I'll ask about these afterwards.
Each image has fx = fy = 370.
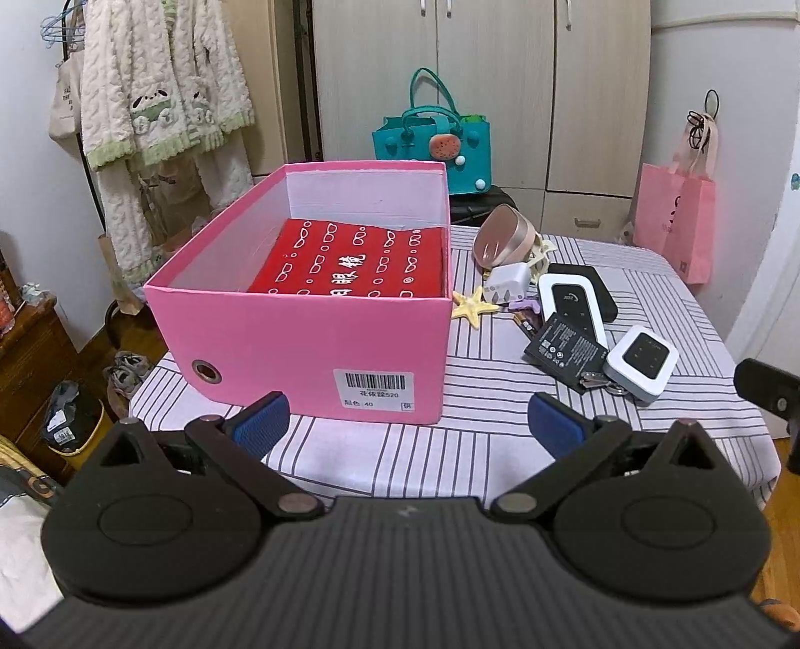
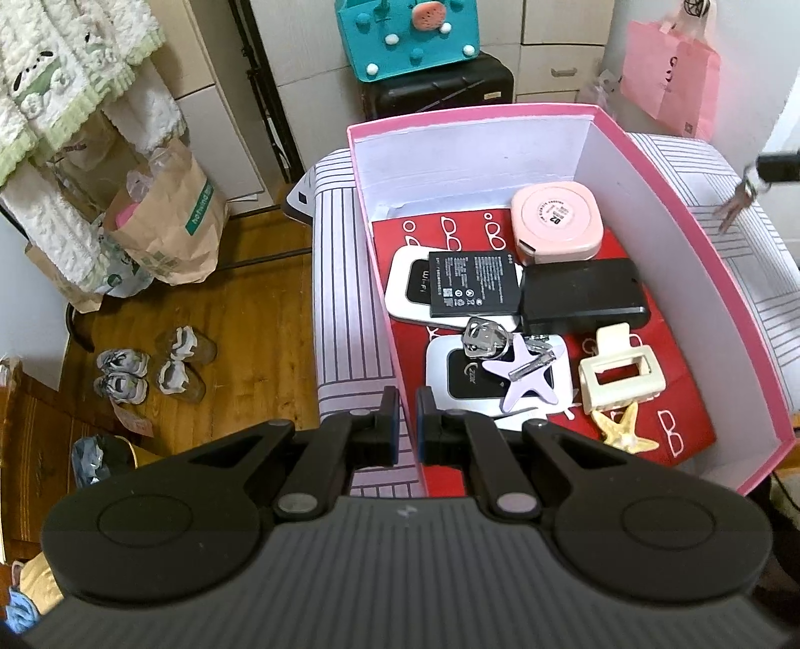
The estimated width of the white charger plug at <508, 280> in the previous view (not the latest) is 49mm.
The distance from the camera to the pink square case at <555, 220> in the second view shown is 269mm.
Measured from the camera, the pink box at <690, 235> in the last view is 188mm away.
